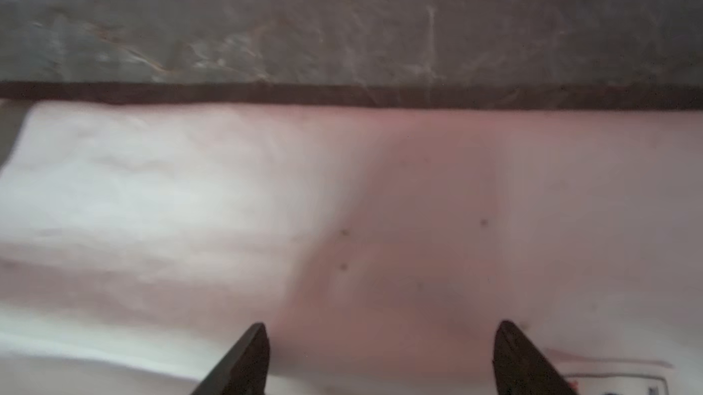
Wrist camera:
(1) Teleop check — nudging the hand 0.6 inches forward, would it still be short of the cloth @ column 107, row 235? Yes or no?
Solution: yes
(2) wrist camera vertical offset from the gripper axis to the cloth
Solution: up 0.6 inches
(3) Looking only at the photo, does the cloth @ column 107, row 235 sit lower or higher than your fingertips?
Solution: higher
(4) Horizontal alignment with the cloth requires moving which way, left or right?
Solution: left
